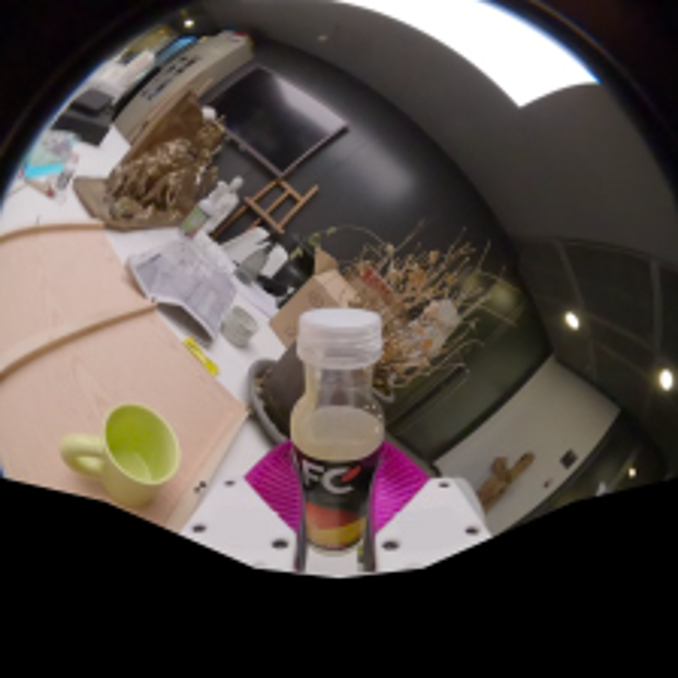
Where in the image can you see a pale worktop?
[77,319]

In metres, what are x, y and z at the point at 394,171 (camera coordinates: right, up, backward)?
(0.542, 1.662, -2.220)

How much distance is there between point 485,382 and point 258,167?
3.859 metres

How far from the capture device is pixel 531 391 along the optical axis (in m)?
3.265

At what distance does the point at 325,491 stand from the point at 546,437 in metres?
3.959

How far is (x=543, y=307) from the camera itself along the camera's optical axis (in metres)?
2.779

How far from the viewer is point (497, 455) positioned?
9.898ft

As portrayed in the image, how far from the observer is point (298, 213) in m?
2.301

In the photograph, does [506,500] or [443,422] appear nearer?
[506,500]

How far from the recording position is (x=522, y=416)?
3.134 metres

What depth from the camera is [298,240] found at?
6.282 ft

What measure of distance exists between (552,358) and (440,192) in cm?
323.2

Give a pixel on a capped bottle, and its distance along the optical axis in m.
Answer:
[337,425], 0.102 m

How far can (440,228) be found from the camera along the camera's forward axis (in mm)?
2456

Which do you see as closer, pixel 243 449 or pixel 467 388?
pixel 243 449

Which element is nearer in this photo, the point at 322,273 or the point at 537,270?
the point at 322,273

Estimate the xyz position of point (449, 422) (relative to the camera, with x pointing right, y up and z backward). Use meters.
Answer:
(1.582, -1.232, -3.483)

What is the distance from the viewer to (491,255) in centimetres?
258.3

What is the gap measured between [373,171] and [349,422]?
8.884 ft
